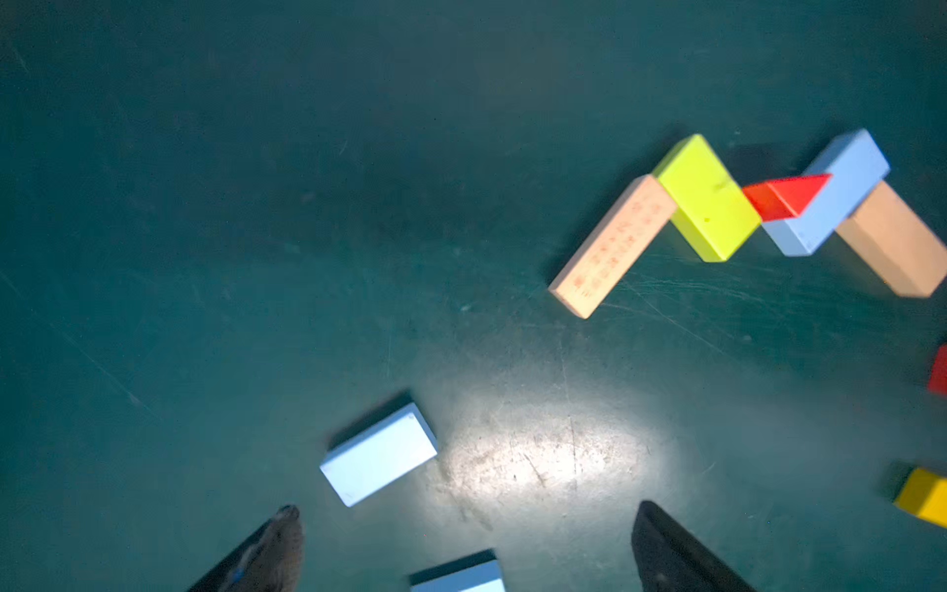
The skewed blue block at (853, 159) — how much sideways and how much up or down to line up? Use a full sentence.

Relative to where the gripper currently aims, the skewed blue block at (853, 159) lies 8.2 inches to the right and 2.9 inches up.

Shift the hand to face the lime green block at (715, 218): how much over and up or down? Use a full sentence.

Aiming the tool tip at the lime green block at (715, 218) without moving forward requires 5.3 inches to the right and 1.8 inches up.

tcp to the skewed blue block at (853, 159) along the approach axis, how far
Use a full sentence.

Looking down the gripper's axis, the fingertips are behind the skewed blue block at (853, 159) by 5.2 inches.

